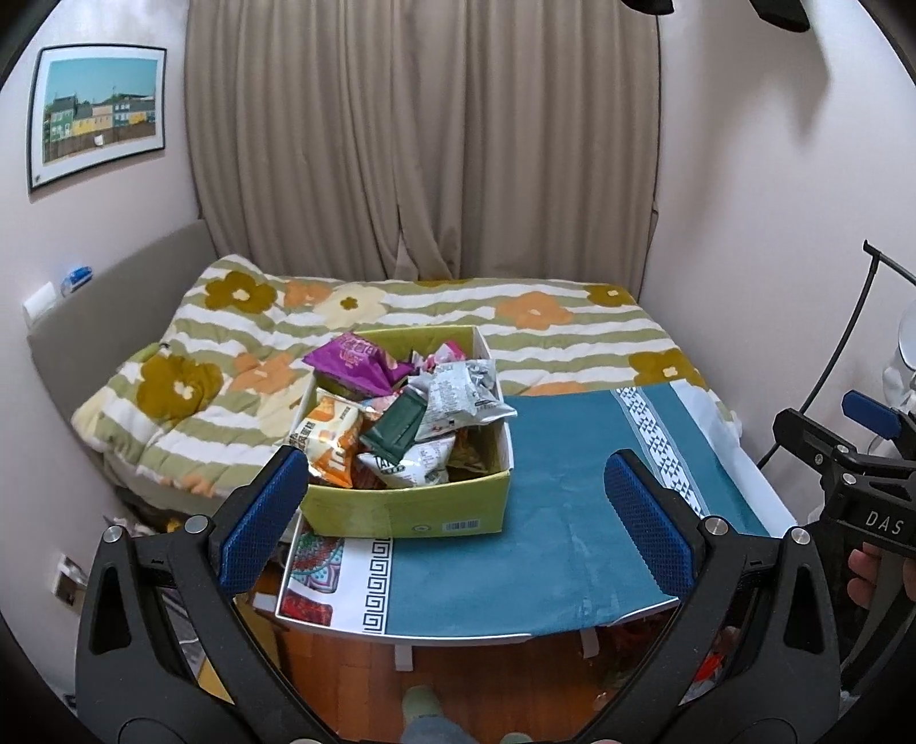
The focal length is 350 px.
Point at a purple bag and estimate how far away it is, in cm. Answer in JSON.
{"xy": [355, 364], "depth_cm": 48.7}
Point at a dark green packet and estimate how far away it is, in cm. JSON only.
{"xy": [398, 427], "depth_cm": 41.3}
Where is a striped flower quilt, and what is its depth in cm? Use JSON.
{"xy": [516, 321], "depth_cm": 130.3}
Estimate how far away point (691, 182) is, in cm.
109.4
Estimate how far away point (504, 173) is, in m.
1.379
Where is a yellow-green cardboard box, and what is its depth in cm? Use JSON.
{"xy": [413, 510], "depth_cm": 36.6}
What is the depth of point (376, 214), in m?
1.432
